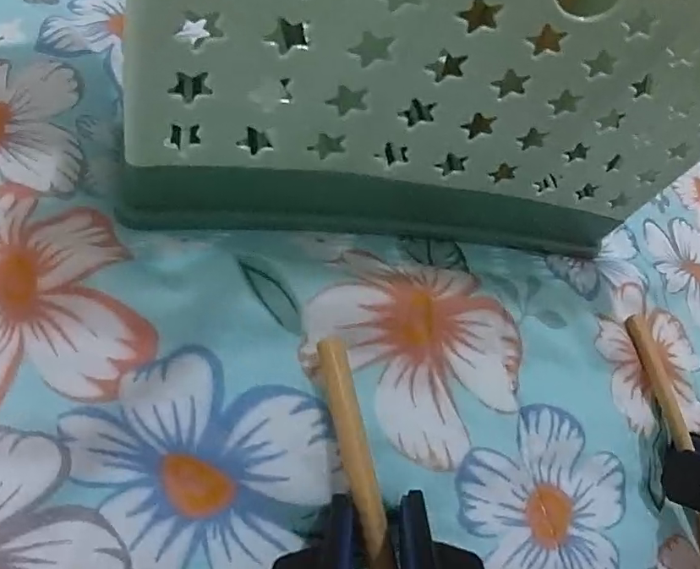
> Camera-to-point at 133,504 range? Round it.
~10 cm
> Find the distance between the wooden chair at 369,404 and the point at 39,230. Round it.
I don't see any wooden chair in this image.
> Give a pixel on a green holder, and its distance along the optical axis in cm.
453,72, 12 cm
